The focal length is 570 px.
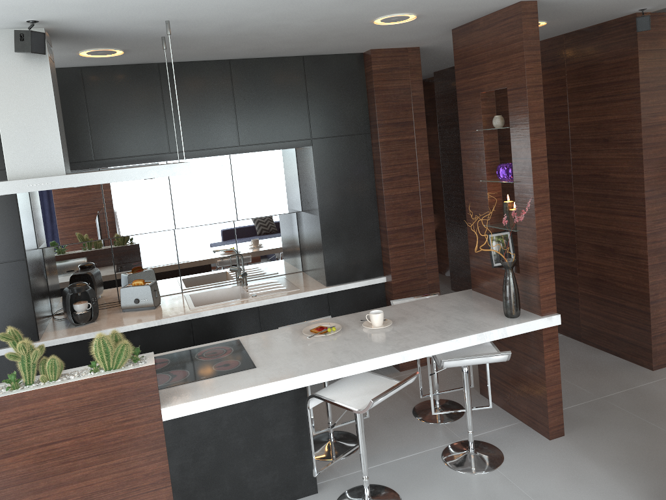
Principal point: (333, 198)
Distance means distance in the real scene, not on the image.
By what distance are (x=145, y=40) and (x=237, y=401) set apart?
1.99 m

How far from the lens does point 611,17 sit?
405 centimetres

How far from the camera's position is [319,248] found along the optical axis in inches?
180

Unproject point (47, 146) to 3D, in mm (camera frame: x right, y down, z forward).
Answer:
(-1351, -249, 2722)

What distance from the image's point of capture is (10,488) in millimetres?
2464

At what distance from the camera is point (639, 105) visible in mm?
4001

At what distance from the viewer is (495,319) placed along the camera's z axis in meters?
3.36

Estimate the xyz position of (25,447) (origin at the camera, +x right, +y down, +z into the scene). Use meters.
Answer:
(-1.32, 1.07, 2.47)

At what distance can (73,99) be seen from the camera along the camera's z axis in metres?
3.83

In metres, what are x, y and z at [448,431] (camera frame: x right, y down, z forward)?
(0.73, 1.47, 3.63)

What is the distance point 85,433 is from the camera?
255 centimetres

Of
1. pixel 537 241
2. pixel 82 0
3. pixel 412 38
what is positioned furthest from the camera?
pixel 412 38

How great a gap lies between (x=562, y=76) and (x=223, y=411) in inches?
143

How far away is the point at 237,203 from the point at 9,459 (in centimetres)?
257

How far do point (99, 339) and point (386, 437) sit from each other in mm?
1963

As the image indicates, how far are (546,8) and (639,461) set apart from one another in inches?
103

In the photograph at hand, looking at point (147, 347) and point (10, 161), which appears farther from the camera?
point (147, 347)

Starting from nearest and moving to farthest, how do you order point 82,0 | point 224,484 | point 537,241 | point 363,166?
point 82,0
point 224,484
point 537,241
point 363,166

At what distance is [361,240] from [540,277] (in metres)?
1.60

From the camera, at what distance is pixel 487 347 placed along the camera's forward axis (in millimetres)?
3279

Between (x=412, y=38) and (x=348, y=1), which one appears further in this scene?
(x=412, y=38)

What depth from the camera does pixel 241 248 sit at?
495 centimetres
